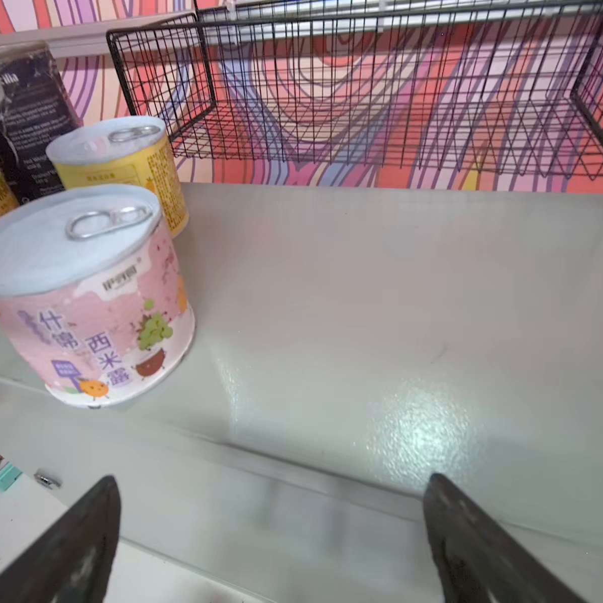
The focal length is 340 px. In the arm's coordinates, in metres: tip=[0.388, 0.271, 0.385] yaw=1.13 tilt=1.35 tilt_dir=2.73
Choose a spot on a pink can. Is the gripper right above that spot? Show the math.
Pink can: pixel (96, 312)
Spot straight below the gripper: (270, 524)
Error right in the picture ≈ -0.056 m
Error up in the picture ≈ 0.051 m
Picture right, in the arm's axes = (cos(yaw), sin(yaw)) = (cos(1.13), sin(1.13)) = (0.427, 0.904)
Picture up, in the arm's axes = (-sin(yaw), cos(yaw)) = (-0.904, 0.427)
Move = error right · picture right + error up · picture up = -0.056 · (0.427, 0.904) + 0.051 · (-0.904, 0.427) = (-0.070, -0.029) m
Goal = tip + move = (0.388, 0.271) + (-0.070, -0.029) = (0.318, 0.242) m
Distance to move = √((-0.070)² + (-0.029)²) = 0.076 m
Lined up (within 0.02 m)? 0.076 ≥ 0.02, so no
